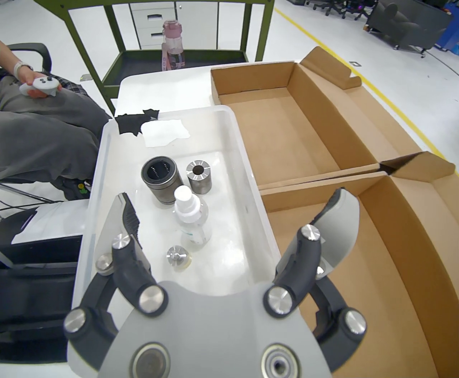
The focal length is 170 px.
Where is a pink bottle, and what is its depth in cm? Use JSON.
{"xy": [173, 47], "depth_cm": 72.4}
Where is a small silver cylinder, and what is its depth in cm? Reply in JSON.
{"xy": [198, 169], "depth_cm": 27.7}
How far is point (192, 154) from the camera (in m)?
0.342
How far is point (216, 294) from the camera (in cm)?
23.1
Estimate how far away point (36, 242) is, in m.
0.464
